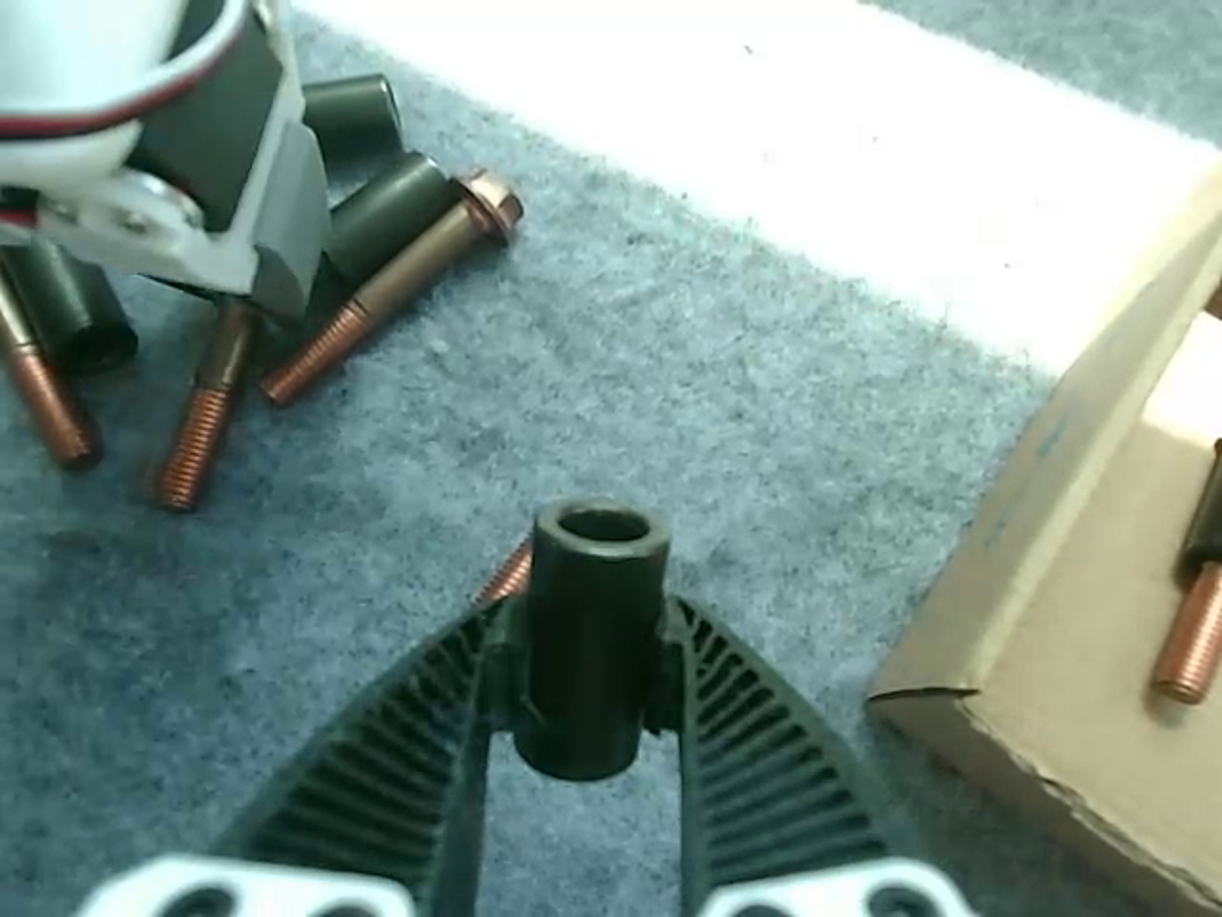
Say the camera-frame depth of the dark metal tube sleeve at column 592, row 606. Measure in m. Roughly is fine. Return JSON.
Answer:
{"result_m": 0.11}
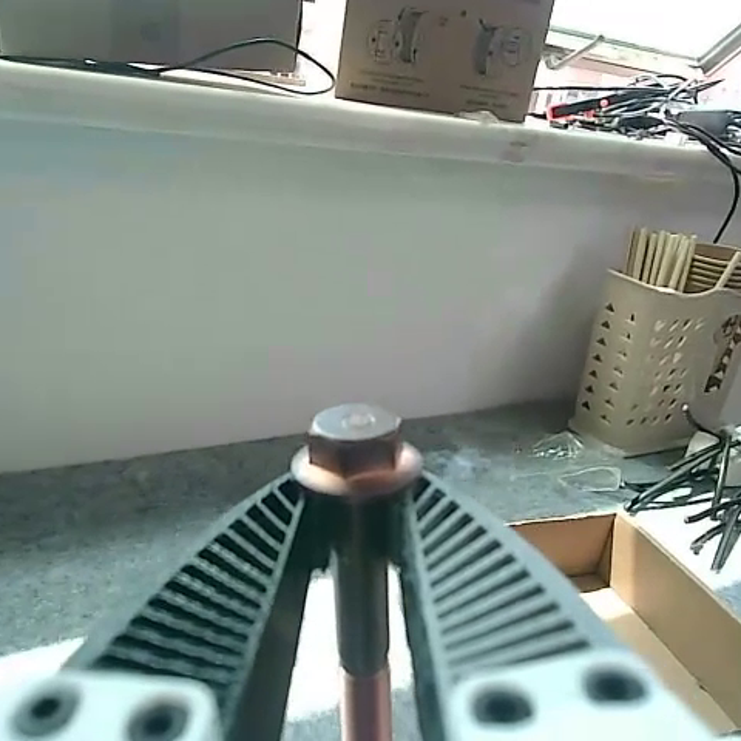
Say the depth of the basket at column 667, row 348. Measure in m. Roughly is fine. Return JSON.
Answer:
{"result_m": 0.60}
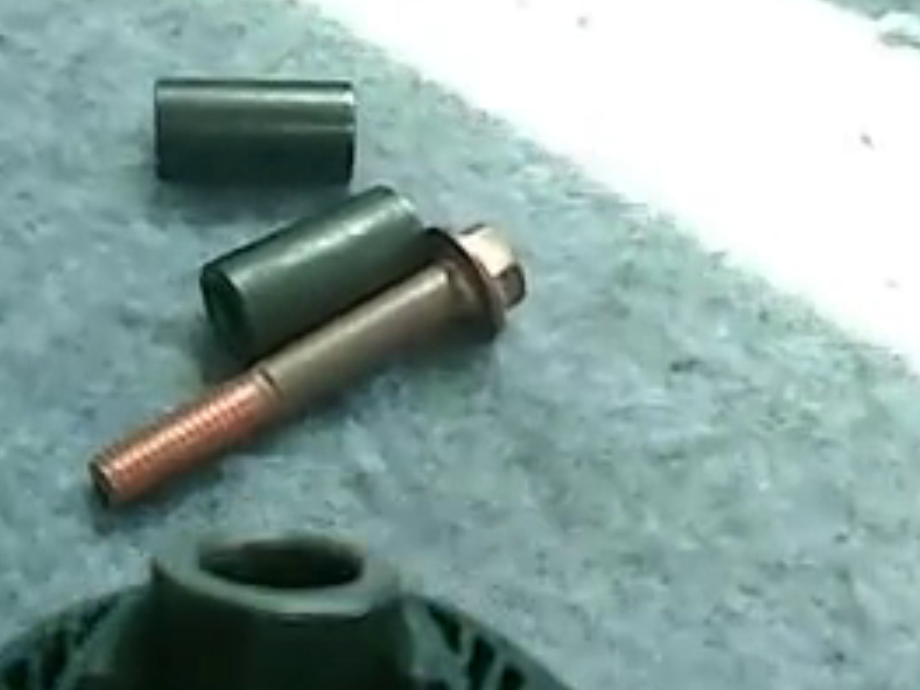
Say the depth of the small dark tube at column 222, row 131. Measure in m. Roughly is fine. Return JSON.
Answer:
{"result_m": 0.27}
